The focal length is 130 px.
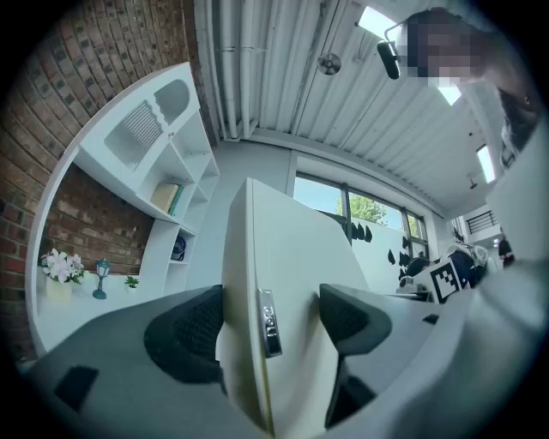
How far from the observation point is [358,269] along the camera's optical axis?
5.42 inches

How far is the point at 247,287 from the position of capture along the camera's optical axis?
0.07m

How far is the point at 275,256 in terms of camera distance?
9.5 centimetres

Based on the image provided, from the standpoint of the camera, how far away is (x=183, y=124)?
0.53 meters

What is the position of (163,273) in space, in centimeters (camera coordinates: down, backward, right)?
(34.3, -64.2, -70.5)

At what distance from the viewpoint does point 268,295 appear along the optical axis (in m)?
0.07

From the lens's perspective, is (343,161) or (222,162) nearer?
(222,162)

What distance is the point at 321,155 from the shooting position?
69.26 inches

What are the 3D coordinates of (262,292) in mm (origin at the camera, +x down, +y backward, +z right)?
(44, -72, -7)

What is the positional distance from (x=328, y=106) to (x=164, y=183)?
196.7 centimetres

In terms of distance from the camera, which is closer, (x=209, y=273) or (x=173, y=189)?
(x=173, y=189)

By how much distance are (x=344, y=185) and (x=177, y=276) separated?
253.9 centimetres

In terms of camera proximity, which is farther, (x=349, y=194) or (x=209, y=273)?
(x=349, y=194)

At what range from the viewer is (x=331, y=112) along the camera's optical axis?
4.387ft

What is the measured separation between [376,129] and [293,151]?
4.181ft

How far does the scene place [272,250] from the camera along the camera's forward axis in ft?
0.32

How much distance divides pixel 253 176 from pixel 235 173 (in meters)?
0.23

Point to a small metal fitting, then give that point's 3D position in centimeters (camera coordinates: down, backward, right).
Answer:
(268, 321), at (5.8, -6.3, -0.3)
